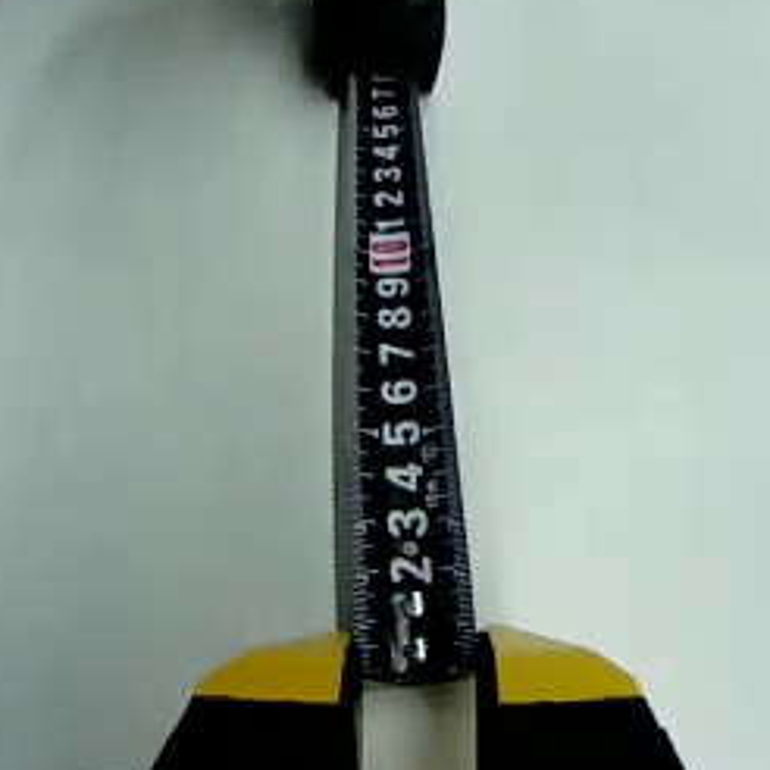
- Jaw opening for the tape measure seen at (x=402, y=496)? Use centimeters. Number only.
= 2.2
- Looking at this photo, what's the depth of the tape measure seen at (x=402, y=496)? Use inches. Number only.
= 5.1
